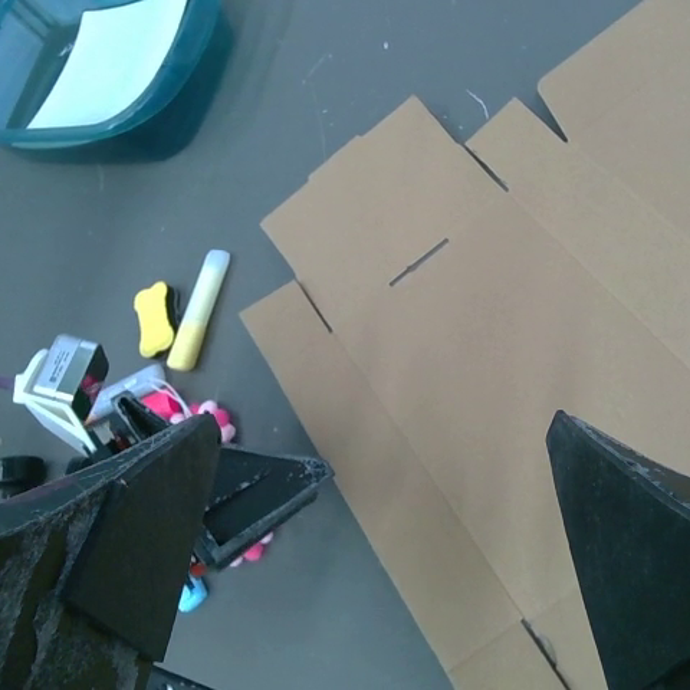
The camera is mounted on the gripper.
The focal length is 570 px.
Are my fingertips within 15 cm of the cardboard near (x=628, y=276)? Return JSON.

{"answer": false}

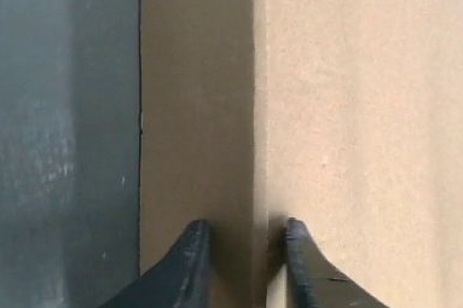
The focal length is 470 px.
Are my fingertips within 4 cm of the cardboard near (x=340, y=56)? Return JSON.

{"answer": false}

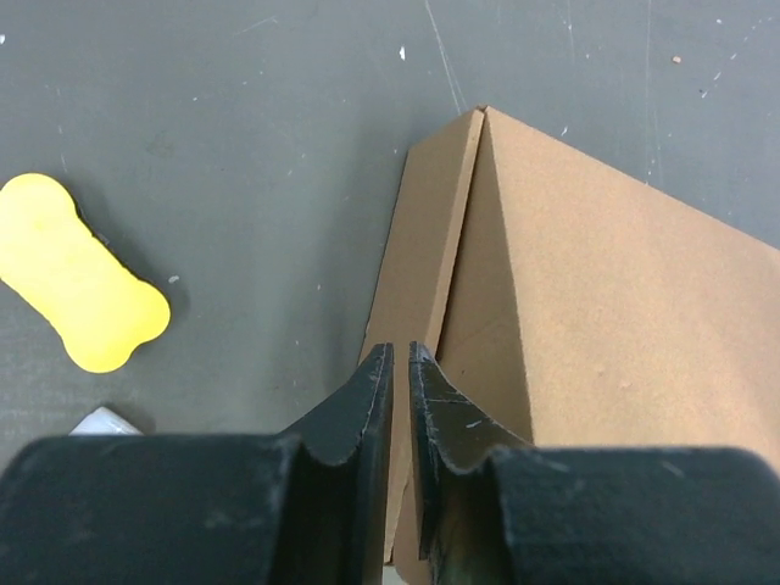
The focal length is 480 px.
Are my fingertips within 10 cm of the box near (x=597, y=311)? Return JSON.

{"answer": true}

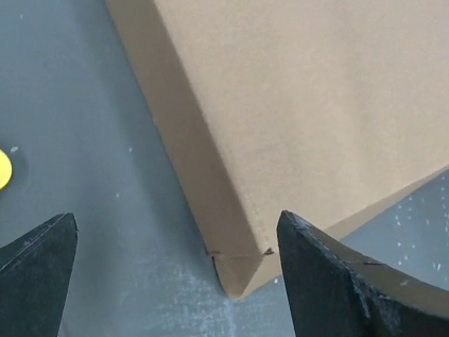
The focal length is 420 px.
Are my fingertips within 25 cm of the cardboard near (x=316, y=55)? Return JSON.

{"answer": true}

